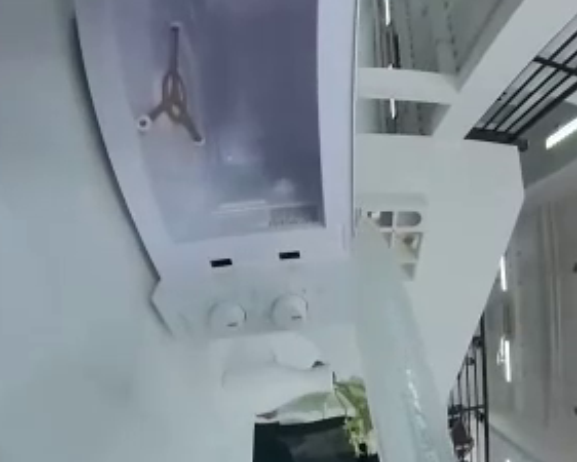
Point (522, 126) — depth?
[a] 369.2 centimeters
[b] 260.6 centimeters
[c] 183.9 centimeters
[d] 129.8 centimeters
a

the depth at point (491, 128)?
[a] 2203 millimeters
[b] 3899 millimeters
b

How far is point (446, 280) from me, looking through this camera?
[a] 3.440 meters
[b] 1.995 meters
a

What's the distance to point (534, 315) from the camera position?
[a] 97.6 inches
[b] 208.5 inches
b

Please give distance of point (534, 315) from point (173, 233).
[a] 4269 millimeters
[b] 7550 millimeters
b

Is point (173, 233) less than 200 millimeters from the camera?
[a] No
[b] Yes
a

